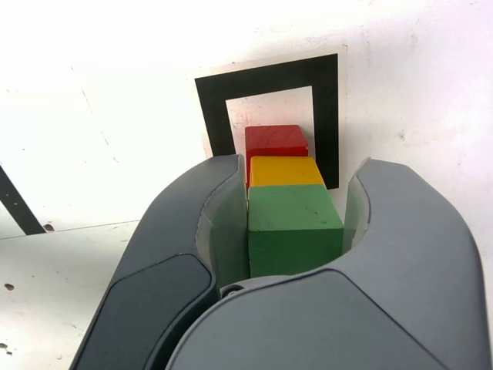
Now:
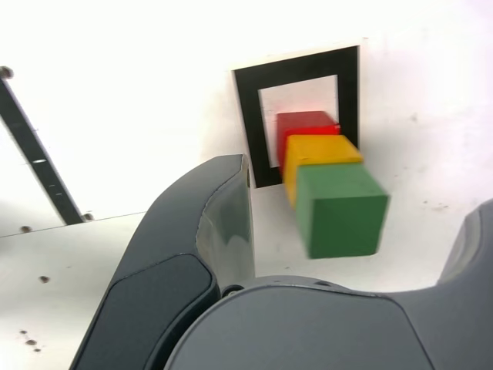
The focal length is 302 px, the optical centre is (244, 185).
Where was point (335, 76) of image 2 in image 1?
[310, 87]
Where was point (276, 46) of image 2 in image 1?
[243, 52]
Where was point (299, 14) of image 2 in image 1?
[267, 16]
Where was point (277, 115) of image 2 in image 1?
[246, 128]
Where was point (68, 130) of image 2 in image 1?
[18, 139]
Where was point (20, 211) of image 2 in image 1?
out of view
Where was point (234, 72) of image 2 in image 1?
[196, 80]
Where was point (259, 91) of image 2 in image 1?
[226, 102]
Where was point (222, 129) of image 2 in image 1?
[185, 142]
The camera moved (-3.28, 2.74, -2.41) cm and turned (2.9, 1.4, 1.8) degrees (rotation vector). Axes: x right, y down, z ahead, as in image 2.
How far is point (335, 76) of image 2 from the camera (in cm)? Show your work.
In image 1: (310, 87)
Lens distortion: small
Corrected for the turn = (310, 87) rotated by (-2.9, -1.4, -1.8) degrees = (299, 102)
Disparity in x = 299 - 335 = -36 px
Pixels from centre = 299 - 244 = 55 px
Depth = (focal length * move right - pixels from centre * move ahead) / disparity = (302 * (-3.28) - 55 * (-2.41)) / (-36) = (-990.56 - (-132.55)) / (-36) = -858.01 / (-36) = 23.8 cm
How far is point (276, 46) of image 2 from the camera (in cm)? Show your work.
In image 1: (243, 52)
Lens distortion: small
Corrected for the turn = (243, 52) rotated by (-2.9, -1.4, -1.8) degrees = (232, 70)
Disparity in x = 232 - 276 = -44 px
Pixels from centre = 232 - 244 = -12 px
Depth = (focal length * move right - pixels from centre * move ahead) / disparity = (302 * (-3.28) - (-12) * (-2.41)) / (-44) = (-990.56 - 28.92) / (-44) = -1019.48 / (-44) = 23.2 cm
